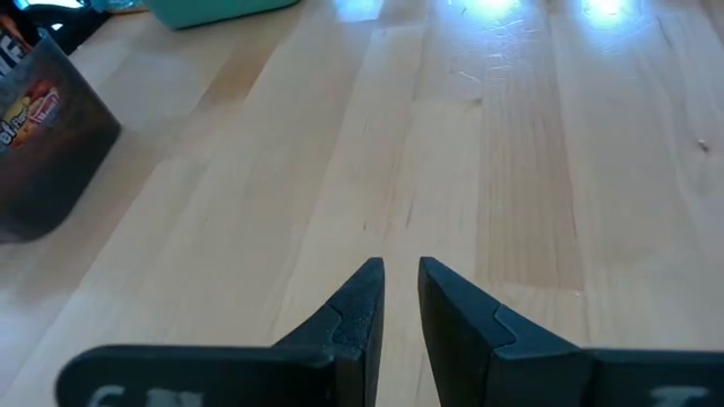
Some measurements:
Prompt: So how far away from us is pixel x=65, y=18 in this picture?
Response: Roughly 46.4 cm.

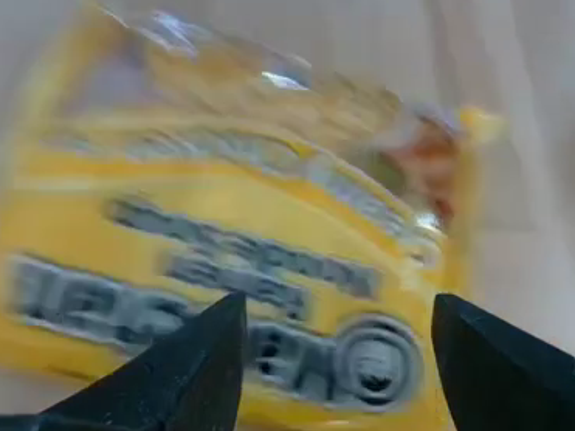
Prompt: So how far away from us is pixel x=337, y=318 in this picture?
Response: Roughly 12.9 cm.

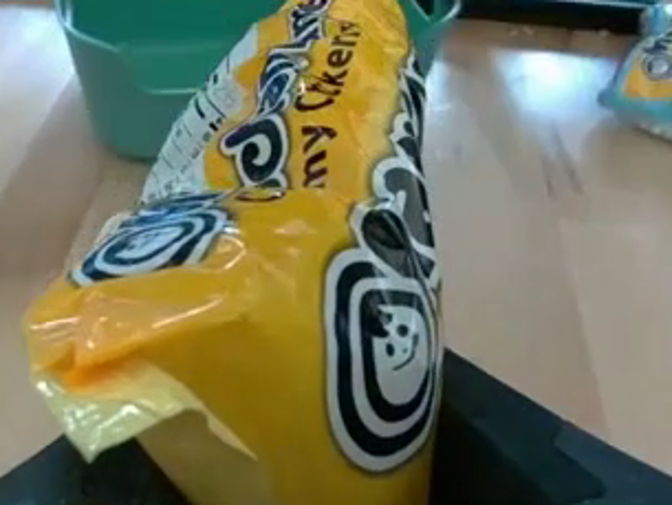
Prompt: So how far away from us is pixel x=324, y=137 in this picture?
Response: Roughly 9.0 cm.

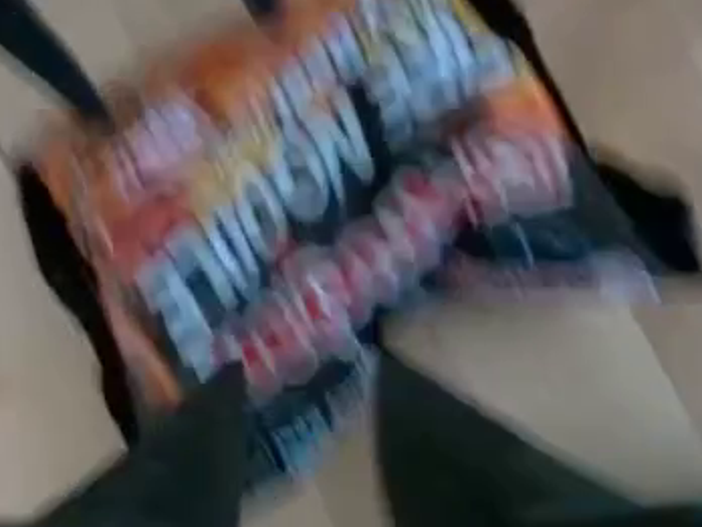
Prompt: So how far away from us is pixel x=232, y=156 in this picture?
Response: Roughly 13.8 cm.

